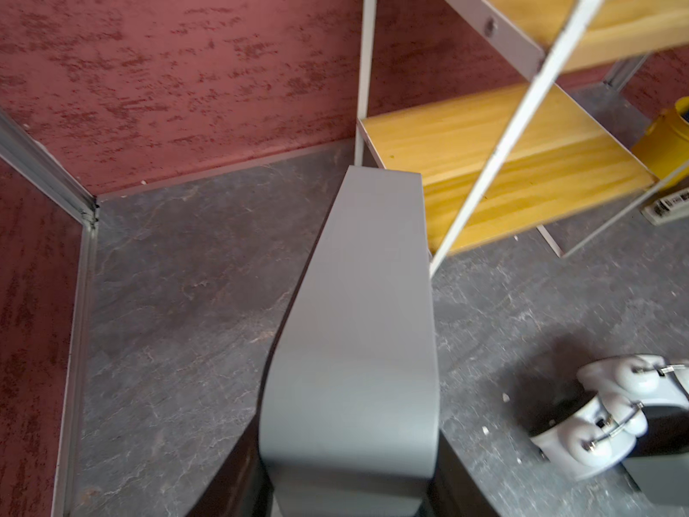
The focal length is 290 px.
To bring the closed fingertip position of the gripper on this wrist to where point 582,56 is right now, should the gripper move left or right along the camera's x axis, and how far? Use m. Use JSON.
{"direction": "right", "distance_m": 0.109}

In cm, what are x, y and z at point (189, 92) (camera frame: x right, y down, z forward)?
(-23.8, -23.9, 44.1)

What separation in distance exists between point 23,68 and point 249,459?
21.48 inches

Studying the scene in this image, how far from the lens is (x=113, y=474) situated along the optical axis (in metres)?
0.33

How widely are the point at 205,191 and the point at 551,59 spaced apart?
0.51 meters

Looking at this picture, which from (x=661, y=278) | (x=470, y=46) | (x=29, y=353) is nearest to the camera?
(x=29, y=353)

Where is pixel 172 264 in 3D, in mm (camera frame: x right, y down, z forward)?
(-266, 9, 445)

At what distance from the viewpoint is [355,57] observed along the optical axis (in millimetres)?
482

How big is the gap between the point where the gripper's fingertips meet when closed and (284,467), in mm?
34

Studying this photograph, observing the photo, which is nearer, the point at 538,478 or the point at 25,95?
the point at 538,478

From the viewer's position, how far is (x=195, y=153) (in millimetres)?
528

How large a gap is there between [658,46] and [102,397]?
0.57m

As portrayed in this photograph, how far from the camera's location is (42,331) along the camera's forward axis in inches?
15.42

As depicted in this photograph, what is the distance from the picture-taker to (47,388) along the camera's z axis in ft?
1.24

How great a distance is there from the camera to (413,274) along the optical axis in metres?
0.09

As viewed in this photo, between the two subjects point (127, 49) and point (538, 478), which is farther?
point (127, 49)

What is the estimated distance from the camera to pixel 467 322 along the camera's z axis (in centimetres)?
41.9

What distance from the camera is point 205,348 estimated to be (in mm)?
390

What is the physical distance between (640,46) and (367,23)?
21.1 cm

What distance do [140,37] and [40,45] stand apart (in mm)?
110

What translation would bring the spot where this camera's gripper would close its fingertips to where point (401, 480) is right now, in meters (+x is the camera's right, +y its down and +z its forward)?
(0.014, -0.005, -0.032)

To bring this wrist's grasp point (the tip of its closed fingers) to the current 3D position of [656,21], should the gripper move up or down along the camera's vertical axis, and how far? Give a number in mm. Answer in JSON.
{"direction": "up", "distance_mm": 159}

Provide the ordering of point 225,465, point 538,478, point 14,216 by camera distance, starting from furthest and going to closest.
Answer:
point 14,216 > point 538,478 > point 225,465

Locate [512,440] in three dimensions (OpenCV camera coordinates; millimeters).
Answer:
(202, 206, 354)

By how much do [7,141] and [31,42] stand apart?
0.442ft

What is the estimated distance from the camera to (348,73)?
0.50 metres
